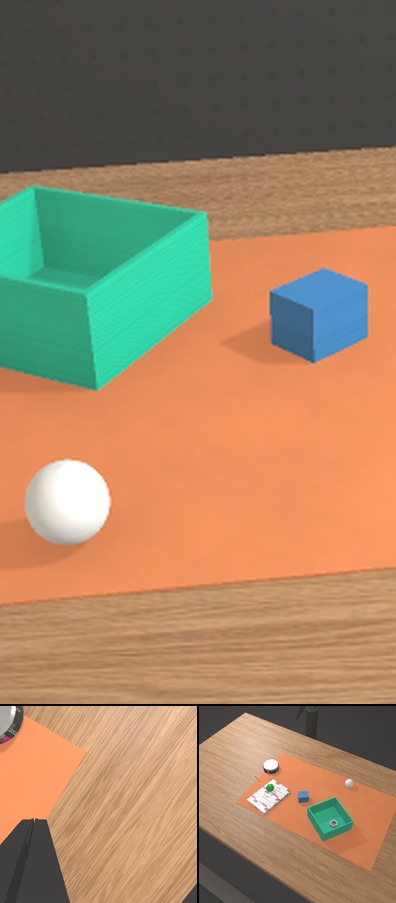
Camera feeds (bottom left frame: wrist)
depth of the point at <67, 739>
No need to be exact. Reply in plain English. 356 mm.
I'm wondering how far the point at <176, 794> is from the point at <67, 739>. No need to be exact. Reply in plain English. roughly 164 mm
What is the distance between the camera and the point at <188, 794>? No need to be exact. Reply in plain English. Around 340 mm.
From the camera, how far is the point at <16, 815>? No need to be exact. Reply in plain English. Approximately 363 mm.
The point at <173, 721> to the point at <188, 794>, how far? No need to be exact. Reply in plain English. It comes to 96 mm.
